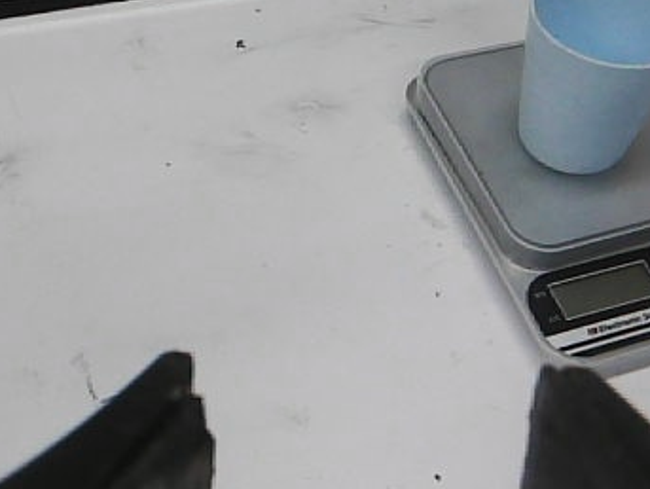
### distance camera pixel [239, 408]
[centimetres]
approximately 41.8 cm

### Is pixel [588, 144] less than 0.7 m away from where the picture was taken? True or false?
true

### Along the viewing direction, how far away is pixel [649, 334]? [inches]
approximately 16.8 in

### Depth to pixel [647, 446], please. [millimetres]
approximately 92 mm

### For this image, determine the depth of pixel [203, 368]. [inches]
approximately 16.9 in

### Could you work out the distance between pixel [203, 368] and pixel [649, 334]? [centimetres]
approximately 20.6 cm

